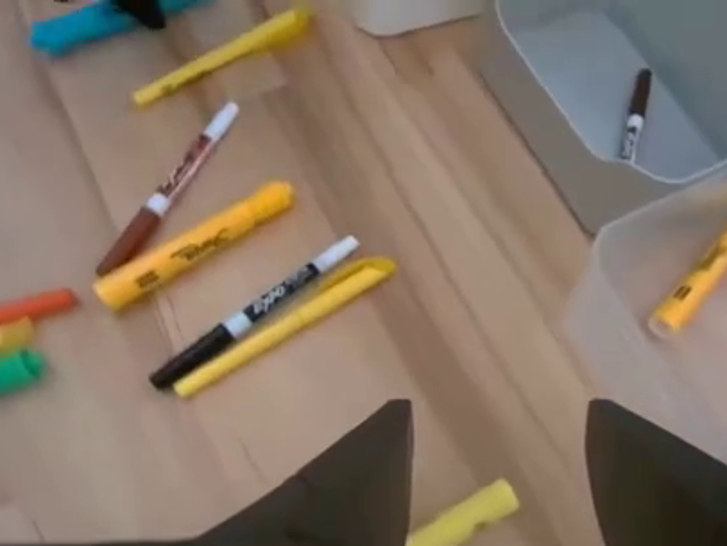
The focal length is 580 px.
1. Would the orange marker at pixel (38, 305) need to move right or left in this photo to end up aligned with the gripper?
right
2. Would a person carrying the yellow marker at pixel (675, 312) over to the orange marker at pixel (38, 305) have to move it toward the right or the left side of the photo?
left
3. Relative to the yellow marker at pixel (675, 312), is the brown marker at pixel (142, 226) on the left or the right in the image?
left
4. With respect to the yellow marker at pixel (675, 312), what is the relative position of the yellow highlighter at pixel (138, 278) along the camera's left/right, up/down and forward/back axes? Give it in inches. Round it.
left: 12 in, up: 1 in, back: 1 in
